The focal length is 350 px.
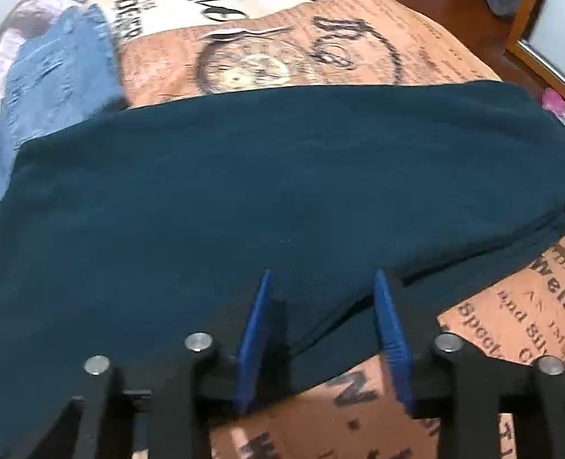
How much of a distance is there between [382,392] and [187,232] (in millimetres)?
130

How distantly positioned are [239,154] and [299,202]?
56 millimetres

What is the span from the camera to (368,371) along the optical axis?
136 mm

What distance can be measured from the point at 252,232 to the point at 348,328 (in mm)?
74

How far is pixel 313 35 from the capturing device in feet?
1.207

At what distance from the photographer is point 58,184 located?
0.747ft

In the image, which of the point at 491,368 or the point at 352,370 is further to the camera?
the point at 352,370

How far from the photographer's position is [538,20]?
894 mm

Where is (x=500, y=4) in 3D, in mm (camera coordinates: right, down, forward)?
(1073, -1116, 1212)

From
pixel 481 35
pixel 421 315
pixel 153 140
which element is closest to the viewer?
pixel 421 315

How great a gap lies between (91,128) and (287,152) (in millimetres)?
165

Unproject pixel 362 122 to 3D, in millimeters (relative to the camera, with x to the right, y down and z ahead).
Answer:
(58, -78, 242)

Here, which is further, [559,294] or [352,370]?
[559,294]

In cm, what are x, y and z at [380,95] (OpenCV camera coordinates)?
(7.8, -10.8, 25.7)

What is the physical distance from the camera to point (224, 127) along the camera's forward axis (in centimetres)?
23.8

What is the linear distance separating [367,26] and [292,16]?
0.101 meters

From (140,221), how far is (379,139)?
16.9 centimetres

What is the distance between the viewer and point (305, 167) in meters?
0.214

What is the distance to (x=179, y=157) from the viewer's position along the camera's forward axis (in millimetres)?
227

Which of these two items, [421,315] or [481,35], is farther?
[481,35]

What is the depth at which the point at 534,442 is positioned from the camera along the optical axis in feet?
0.157

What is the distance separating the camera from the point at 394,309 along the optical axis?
0.304 ft

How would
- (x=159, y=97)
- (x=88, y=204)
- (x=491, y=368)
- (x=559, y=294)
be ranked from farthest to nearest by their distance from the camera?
1. (x=159, y=97)
2. (x=88, y=204)
3. (x=559, y=294)
4. (x=491, y=368)
